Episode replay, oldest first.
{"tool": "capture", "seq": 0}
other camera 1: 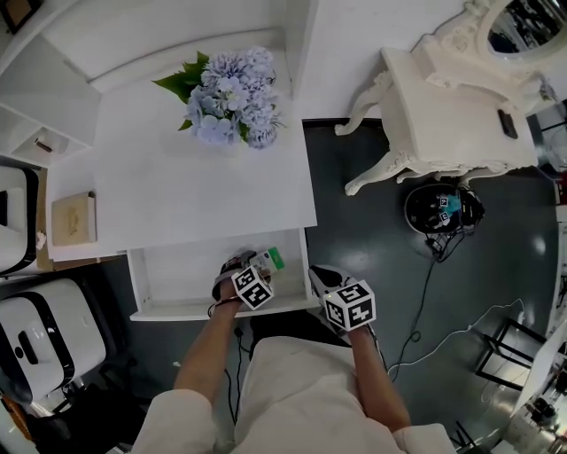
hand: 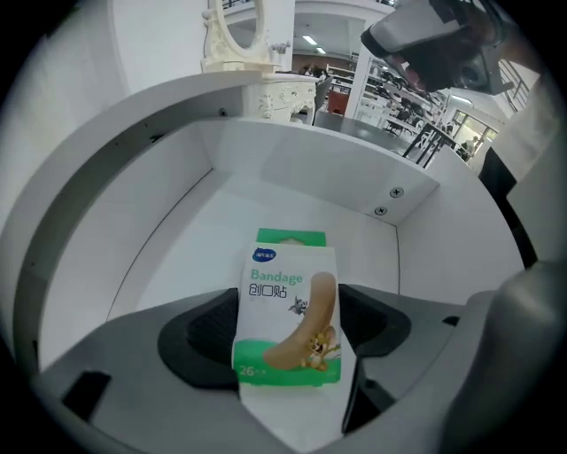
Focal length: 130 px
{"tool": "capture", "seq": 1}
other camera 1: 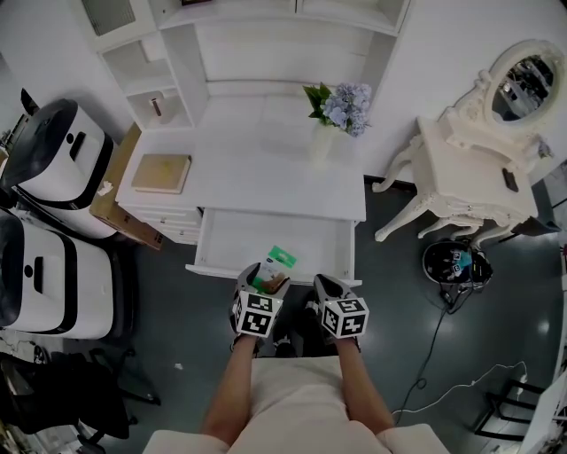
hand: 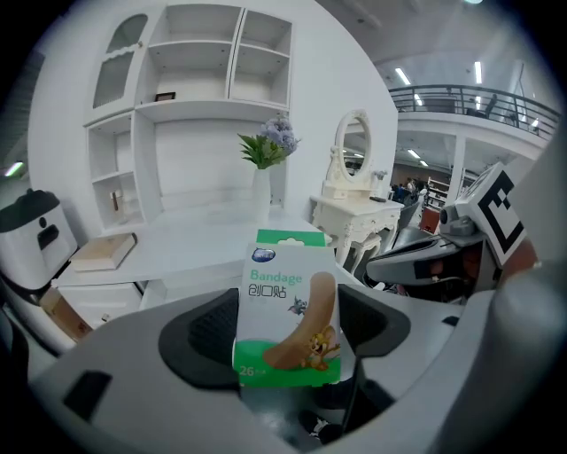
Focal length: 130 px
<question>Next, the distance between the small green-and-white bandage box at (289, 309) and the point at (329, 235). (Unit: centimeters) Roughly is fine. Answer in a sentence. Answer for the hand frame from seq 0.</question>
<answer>I'd say 9 centimeters.</answer>
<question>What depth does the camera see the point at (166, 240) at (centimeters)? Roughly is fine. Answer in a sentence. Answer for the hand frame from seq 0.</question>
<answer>It's 12 centimeters away.</answer>
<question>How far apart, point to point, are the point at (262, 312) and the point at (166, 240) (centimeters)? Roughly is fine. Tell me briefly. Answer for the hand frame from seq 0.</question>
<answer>Somewhere around 13 centimeters.</answer>
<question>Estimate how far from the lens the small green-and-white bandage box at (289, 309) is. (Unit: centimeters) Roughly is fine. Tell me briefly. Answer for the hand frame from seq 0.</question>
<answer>Somewhere near 8 centimeters.</answer>
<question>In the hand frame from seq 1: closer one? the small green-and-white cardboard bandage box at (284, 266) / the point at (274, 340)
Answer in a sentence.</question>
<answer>The point at (274, 340) is nearer.</answer>
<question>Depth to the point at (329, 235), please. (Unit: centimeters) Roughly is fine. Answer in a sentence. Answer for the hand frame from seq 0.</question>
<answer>The depth is 14 centimeters.</answer>
